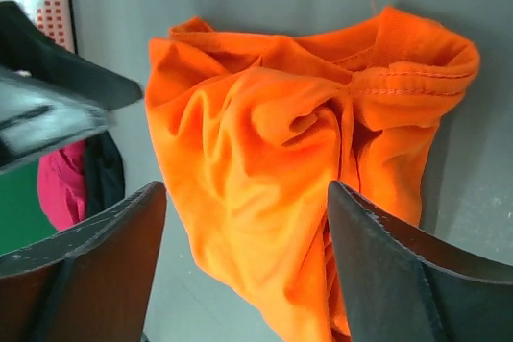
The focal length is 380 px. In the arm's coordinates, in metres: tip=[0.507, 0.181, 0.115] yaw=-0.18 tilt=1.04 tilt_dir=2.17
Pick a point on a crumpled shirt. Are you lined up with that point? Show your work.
Crumpled shirt: pixel (304, 144)
Spot straight below the gripper: (304, 172)
Offset right in the picture ≈ 0.000 m
Offset up in the picture ≈ 0.013 m
Picture right, in the arm's axes = (cos(yaw), sin(yaw)) = (cos(-0.18), sin(-0.18)) = (0.984, -0.179)
Picture up, in the arm's axes = (-sin(yaw), cos(yaw)) = (0.179, 0.984)
Move = offset right * picture right + offset up * picture up = 0.000 * (0.984, -0.179) + 0.013 * (0.179, 0.984) = (0.002, 0.013) m
New position = tip + move = (0.507, 0.181) + (0.002, 0.013) = (0.509, 0.194) m
Distance to move = sqrt(0.002^2 + 0.013^2) = 0.013 m
Lined up (within 0.02 m)? 0.013 < 0.02, so yes
